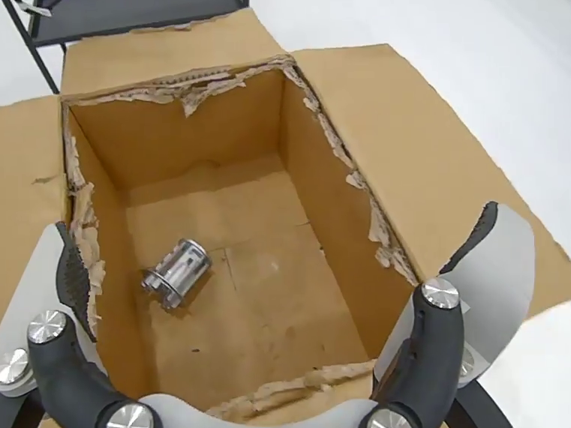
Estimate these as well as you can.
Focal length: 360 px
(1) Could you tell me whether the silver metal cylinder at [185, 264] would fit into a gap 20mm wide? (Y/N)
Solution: N
